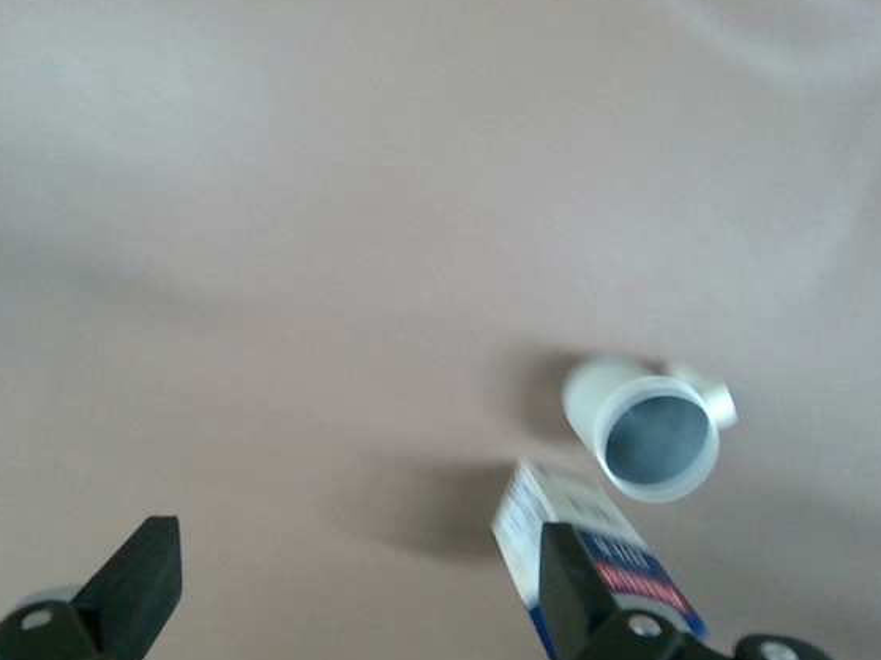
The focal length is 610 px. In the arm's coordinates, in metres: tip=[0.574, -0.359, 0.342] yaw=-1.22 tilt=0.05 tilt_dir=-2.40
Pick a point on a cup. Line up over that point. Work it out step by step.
Cup: pixel (649, 423)
Where the gripper would land: (379, 343)
Offset right in the image ≈ 0.225 m
Offset up in the image ≈ -0.072 m
Image right, in the arm's axes = (cos(yaw), sin(yaw)) = (cos(-1.22), sin(-1.22)) = (0.344, -0.939)
Image up, in the arm's axes = (-sin(yaw), cos(yaw)) = (0.939, 0.344)
Move = offset right * image right + offset up * image up = 0.225 * (0.344, -0.939) + (-0.072) * (0.939, 0.344) = (0.010, -0.236) m
New position = tip + move = (0.574, -0.359) + (0.010, -0.236) = (0.584, -0.595) m
Length of the move = sqrt(0.010^2 + (-0.236)^2) = 0.236 m
Lined up before moving (within 0.02 m)? 0.236 >= 0.02, so no
